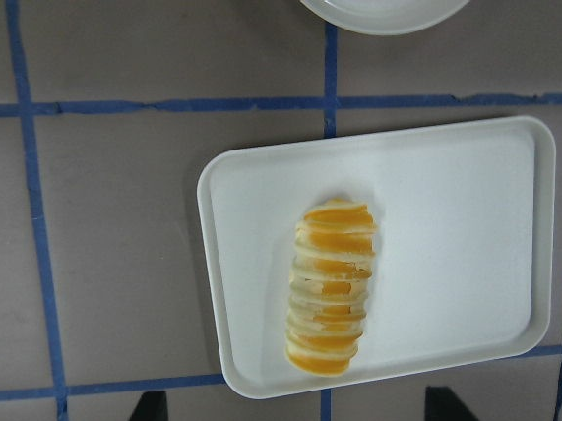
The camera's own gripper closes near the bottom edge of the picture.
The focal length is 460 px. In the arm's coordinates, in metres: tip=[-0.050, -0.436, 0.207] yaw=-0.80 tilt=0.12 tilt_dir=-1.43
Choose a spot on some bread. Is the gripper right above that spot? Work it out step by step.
Bread: pixel (331, 289)
Where the gripper would land: (248, 260)
Gap right in the image ~ 0.063 m
Gap up in the image ~ -0.018 m
Image right, in the arm's axes = (cos(yaw), sin(yaw)) = (cos(-0.80), sin(-0.80)) = (0.697, -0.717)
Image up, in the arm's axes = (-sin(yaw), cos(yaw)) = (0.717, 0.697)
Move = gap right * image right + gap up * image up = 0.063 * (0.697, -0.717) + (-0.018) * (0.717, 0.697) = (0.031, -0.058) m
Target = tip + move = (-0.050, -0.436) + (0.031, -0.058) = (-0.019, -0.494) m
Distance to move = sqrt(0.031**2 + (-0.058)**2) = 0.066 m
Lined up (within 0.02 m)? 0.066 >= 0.02, so no
